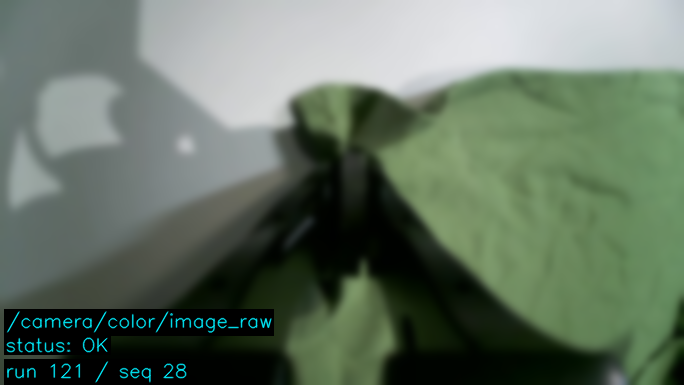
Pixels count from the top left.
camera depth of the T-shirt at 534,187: 201 millimetres.
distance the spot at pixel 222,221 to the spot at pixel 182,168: 27 millimetres.
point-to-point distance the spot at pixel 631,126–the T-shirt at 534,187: 124 millimetres.
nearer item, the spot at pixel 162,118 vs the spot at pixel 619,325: The spot at pixel 162,118.
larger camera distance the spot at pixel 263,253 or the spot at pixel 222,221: The spot at pixel 222,221.
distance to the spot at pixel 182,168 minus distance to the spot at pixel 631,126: -123 millimetres.
